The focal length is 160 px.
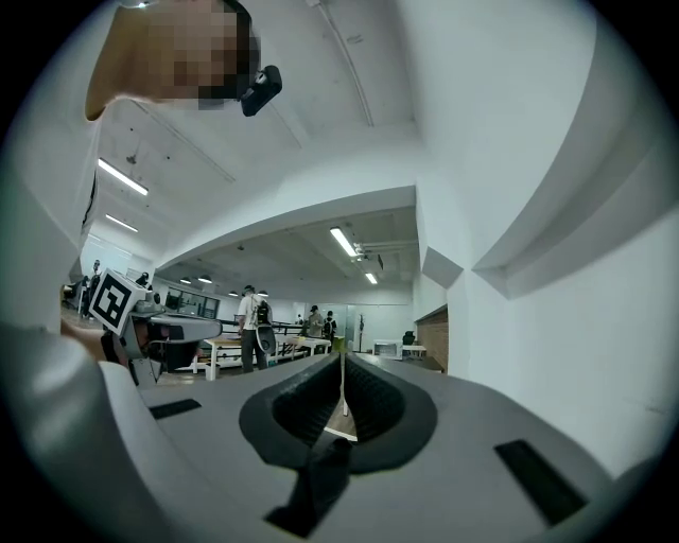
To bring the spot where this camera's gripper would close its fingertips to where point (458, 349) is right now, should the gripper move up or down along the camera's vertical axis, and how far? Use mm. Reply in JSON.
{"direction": "down", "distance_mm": 327}

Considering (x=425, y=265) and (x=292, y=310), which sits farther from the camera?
(x=292, y=310)

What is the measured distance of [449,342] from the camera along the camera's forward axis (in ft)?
2.785

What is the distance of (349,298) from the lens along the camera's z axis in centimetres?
552.3

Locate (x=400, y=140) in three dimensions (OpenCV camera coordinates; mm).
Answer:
(557, -1235, 1163)

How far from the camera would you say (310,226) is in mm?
3307

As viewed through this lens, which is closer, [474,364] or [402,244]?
[474,364]

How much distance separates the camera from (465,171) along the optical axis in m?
0.505

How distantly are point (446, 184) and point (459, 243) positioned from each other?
16.16 inches

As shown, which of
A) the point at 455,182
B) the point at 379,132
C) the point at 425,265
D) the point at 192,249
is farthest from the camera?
the point at 192,249

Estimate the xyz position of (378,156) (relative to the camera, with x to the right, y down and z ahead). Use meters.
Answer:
(0.334, -1.036, 1.193)

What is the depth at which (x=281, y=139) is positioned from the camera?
169.6cm

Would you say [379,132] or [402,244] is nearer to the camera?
[379,132]

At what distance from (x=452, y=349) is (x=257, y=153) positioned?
3.150 metres

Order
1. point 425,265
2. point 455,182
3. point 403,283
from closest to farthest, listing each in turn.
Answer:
point 455,182
point 425,265
point 403,283

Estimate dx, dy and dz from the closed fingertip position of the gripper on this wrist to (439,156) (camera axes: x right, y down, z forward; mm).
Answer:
(636, -798, 666)

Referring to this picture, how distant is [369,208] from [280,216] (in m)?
0.881

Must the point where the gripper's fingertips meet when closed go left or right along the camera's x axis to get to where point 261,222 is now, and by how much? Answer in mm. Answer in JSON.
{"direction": "left", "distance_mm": 854}

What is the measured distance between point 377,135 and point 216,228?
2487 millimetres

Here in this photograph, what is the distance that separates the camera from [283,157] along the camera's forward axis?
181.8 centimetres

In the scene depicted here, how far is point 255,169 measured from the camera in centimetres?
207.9

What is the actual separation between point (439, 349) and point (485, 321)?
1754 mm

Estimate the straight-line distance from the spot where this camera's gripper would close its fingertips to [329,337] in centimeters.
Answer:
525.7

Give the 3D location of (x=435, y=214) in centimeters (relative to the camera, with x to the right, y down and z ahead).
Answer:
(52.1, -32.6, 76.5)

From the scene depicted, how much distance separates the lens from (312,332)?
480.8 cm

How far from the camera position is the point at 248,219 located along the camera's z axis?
170.1 cm

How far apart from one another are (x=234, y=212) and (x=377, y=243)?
261.5 centimetres
